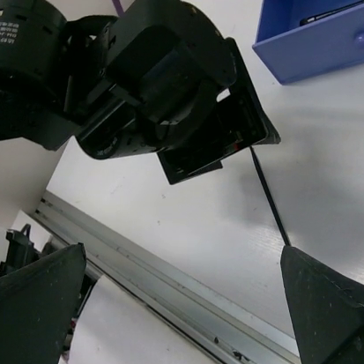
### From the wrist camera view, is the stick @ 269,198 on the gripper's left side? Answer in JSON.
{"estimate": false}

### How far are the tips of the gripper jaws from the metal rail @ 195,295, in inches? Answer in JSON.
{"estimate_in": 11.8}

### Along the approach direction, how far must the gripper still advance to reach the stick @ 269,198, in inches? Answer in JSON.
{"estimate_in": 7.4}

